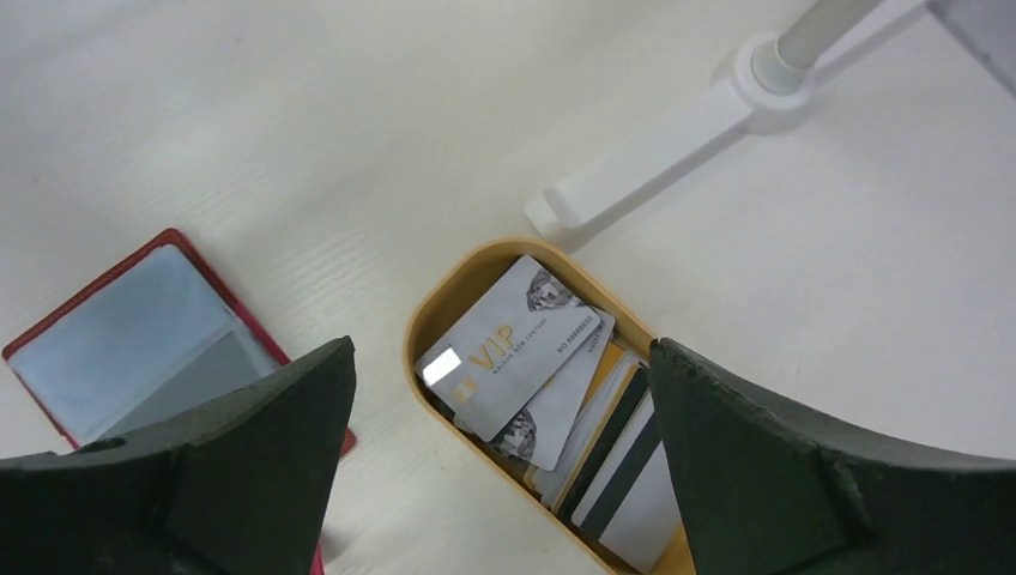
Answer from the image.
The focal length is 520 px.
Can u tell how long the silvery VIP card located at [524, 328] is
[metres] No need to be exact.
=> roughly 0.08 m
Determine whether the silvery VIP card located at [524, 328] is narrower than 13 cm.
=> yes
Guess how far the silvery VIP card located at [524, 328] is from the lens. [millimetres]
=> roughly 264 mm
